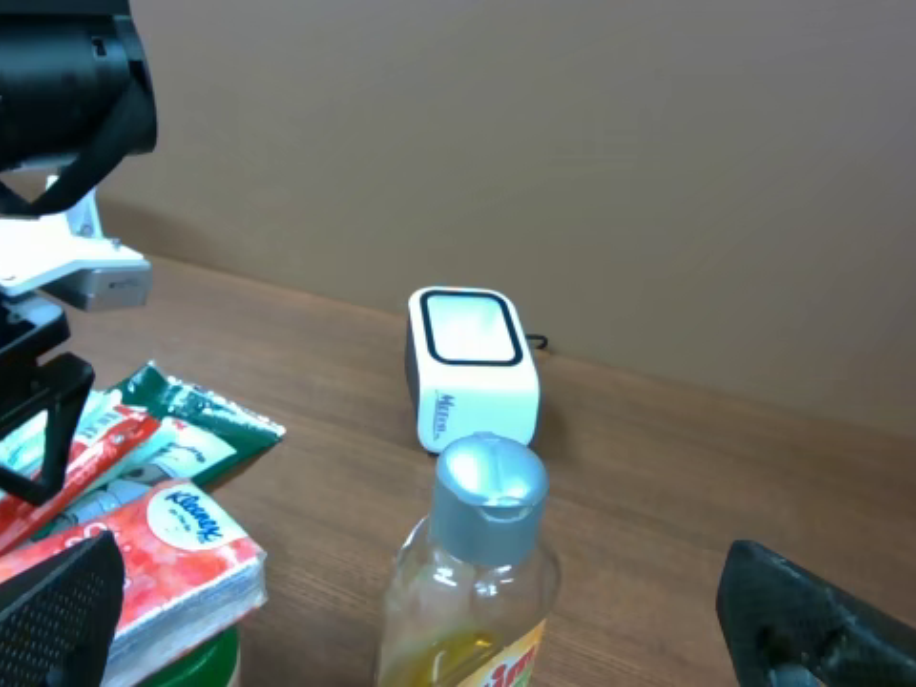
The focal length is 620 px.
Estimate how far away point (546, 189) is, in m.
0.584
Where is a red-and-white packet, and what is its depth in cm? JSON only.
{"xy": [191, 556], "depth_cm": 19.8}
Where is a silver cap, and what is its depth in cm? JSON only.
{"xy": [493, 483], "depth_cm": 16.7}
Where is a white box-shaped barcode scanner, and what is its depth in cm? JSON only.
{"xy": [472, 374], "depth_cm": 44.5}
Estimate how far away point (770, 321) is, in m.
0.555
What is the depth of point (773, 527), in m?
0.417
